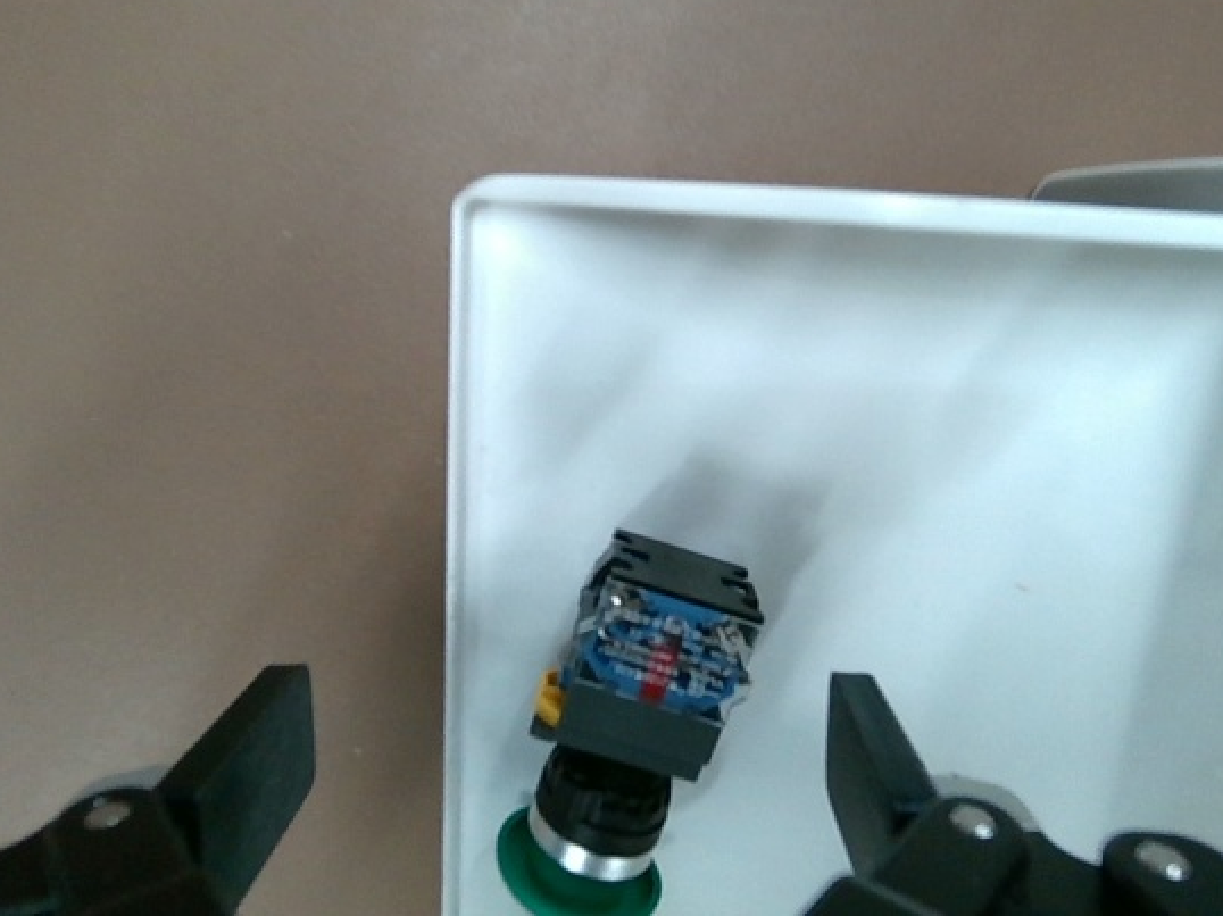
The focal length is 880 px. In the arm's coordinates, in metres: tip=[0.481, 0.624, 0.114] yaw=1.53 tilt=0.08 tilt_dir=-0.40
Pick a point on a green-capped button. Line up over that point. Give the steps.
Green-capped button: pixel (644, 723)
Spot straight below the gripper: (584, 646)
Offset right in the picture: about 0.012 m
Offset up in the picture: about -0.015 m
Picture right, in the arm's axes = (cos(yaw), sin(yaw)) = (cos(1.53), sin(1.53)) = (0.041, 0.999)
Picture up, in the arm's axes = (-sin(yaw), cos(yaw)) = (-0.999, 0.041)
Move = offset right * picture right + offset up * picture up = 0.012 * (0.041, 0.999) + (-0.015) * (-0.999, 0.041) = (0.015, 0.011) m
Target = tip + move = (0.481, 0.624) + (0.015, 0.011) = (0.496, 0.635) m
Length of the move = sqrt(0.015^2 + 0.011^2) = 0.019 m
Lined up to begin with (within 0.02 m)? 0.019 < 0.02, so yes
